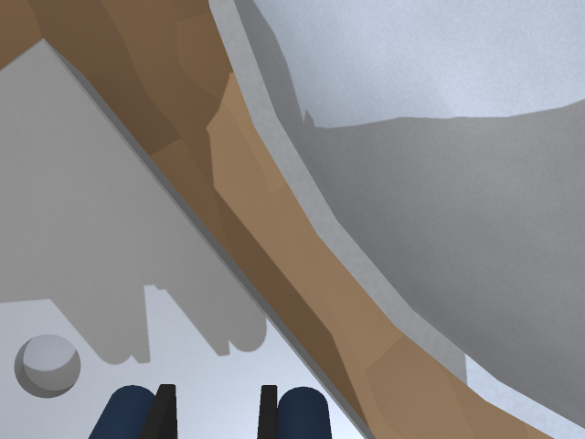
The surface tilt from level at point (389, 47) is 16°.
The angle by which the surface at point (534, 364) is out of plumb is 17°.
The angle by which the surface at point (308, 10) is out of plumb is 39°.
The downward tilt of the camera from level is 84°.
